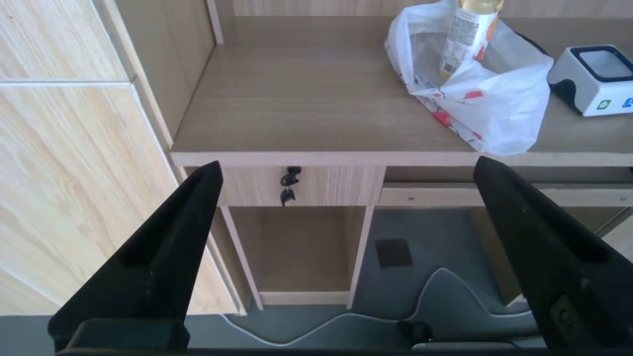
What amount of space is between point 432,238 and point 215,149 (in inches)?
36.37

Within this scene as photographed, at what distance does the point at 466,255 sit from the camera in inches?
44.19

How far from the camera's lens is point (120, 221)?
599 mm

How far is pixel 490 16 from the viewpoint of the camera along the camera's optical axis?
0.504 meters

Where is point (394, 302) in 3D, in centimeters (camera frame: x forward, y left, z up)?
(102.8, -25.0, -36.8)

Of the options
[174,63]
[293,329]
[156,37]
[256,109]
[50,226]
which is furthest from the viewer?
[293,329]

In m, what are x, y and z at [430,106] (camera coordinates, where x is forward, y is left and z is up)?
(0.528, -0.188, 0.129)

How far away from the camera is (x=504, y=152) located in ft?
1.533

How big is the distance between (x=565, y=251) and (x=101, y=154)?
0.546m

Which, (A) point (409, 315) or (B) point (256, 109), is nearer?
(B) point (256, 109)

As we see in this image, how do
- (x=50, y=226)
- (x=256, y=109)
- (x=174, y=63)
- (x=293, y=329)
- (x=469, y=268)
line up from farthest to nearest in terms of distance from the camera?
(x=469, y=268), (x=293, y=329), (x=50, y=226), (x=256, y=109), (x=174, y=63)

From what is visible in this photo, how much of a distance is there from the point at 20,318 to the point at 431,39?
1.417 metres

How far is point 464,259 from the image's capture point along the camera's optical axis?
1115mm

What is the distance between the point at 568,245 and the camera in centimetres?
8.7

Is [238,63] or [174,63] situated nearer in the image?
[174,63]

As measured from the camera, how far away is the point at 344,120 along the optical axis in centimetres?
51.8

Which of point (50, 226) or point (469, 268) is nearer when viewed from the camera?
point (50, 226)

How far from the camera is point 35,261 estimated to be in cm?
72.5

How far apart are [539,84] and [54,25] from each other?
1.930 feet

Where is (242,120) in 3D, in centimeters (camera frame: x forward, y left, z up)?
(51.5, 11.4, 10.3)

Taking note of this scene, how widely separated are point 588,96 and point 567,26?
37.3 cm

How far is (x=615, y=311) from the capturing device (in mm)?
69

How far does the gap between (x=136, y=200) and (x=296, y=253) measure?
55.7 centimetres
